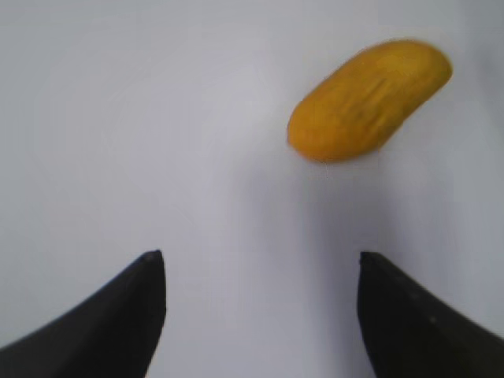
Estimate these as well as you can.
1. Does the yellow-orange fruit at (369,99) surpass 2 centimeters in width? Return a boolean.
true
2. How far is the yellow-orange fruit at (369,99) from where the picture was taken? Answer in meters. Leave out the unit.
0.230
